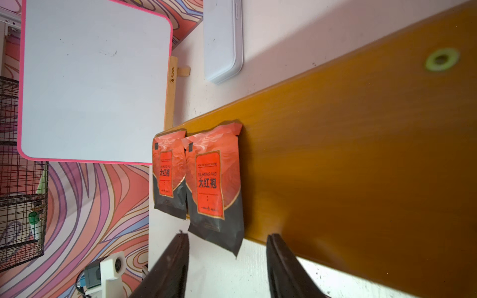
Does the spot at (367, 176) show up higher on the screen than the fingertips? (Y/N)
Y.

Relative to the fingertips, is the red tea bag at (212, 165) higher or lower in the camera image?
Higher.

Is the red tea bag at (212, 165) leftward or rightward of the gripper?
left

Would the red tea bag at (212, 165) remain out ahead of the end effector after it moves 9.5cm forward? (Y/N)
N.

